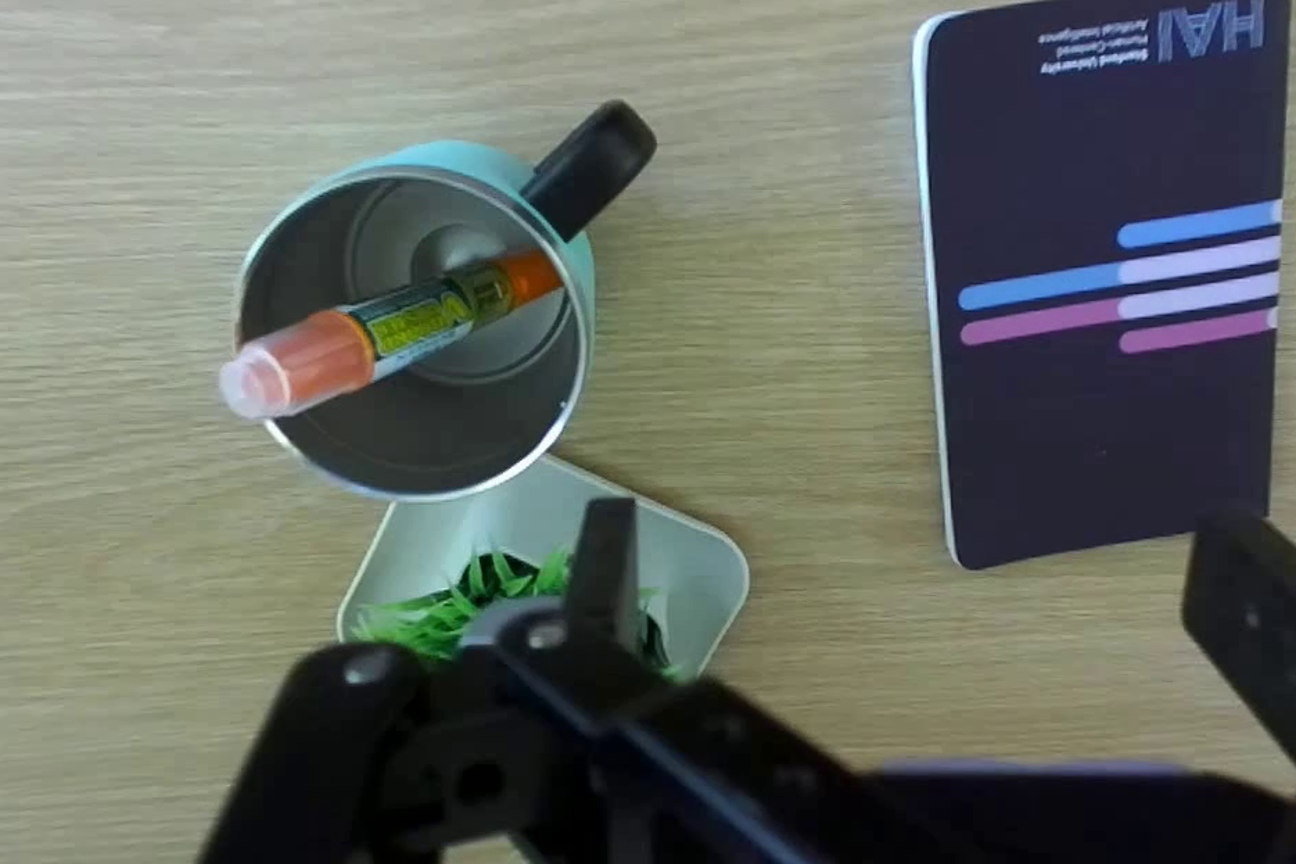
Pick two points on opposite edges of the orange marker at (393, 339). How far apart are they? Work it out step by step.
Real size ≈ 1.9 cm
Endpoints: (378, 299), (404, 366)
Size in pixels = sqrt((404 - 378)^2 + (366 - 299)^2) = 72 px
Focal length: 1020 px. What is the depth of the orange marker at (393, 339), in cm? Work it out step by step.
Distance = focal length * real size / size in pixels = 1020 * 1.9 / 72 = 26.9 cm
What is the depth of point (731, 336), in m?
0.38
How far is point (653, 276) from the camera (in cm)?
36.5
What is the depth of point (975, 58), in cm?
34.0
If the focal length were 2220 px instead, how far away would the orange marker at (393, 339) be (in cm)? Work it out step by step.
Distance = focal length * real size / size in pixels = 2220 * 1.9 / 72 = 58.6 cm
